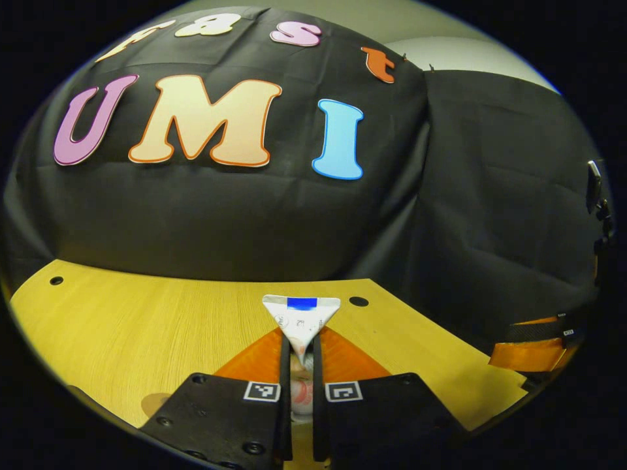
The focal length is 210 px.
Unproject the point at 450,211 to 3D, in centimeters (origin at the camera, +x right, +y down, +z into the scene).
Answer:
(43.2, -8.9, 55.6)

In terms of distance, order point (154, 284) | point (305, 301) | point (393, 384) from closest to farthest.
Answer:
point (393, 384), point (305, 301), point (154, 284)

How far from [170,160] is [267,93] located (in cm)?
31.2

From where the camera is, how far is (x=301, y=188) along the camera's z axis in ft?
1.722

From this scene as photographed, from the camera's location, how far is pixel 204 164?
417 millimetres

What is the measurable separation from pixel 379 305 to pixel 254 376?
0.462 meters

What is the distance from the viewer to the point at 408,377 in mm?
63

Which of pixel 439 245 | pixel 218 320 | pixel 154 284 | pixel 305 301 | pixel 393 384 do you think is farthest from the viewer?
pixel 439 245

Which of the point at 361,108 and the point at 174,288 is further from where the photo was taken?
the point at 361,108

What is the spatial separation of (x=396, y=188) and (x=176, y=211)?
646 millimetres

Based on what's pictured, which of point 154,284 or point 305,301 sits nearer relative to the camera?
point 305,301

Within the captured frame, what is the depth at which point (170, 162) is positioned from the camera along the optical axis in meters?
0.380

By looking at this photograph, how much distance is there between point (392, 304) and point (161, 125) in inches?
30.36

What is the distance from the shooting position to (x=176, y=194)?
0.408 m

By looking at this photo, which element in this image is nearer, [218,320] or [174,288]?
[218,320]

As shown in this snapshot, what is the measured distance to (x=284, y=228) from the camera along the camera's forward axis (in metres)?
0.537

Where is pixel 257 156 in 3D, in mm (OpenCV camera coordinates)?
(-133, -216, 464)

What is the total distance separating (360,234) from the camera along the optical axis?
0.632 metres

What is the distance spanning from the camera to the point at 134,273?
1.338 ft

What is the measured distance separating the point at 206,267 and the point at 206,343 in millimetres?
269

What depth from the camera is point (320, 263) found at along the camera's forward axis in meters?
0.610

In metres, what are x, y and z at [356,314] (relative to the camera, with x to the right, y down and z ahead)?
(0.097, 0.199, 0.423)

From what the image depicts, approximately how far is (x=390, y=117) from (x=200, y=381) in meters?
0.787
